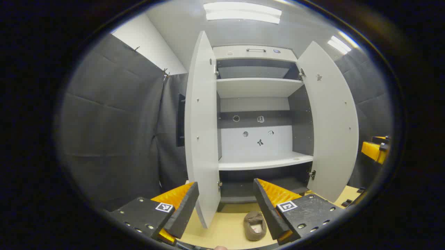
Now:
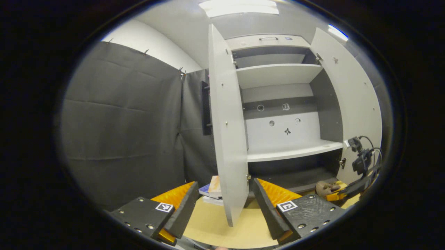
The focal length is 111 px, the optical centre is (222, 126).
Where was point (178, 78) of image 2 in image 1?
[160, 80]
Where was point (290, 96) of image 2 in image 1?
[267, 109]
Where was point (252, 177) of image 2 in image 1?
[223, 184]
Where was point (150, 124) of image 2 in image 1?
[128, 125]
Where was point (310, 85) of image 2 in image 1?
[288, 99]
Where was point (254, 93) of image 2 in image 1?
[232, 103]
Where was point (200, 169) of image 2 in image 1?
[174, 173]
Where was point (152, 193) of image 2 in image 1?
[130, 195]
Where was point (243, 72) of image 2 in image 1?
[223, 83]
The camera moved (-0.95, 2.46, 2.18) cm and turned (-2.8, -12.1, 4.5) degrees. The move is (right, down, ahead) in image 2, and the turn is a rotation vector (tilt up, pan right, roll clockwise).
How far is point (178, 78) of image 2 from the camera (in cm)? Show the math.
In image 1: (160, 80)
Lens distortion: too large to triangulate
Depth by eye ≈ 127.0 cm
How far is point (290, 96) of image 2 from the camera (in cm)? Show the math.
In image 1: (267, 109)
Lens distortion: too large to triangulate
Depth by eye ≈ 59.3 cm
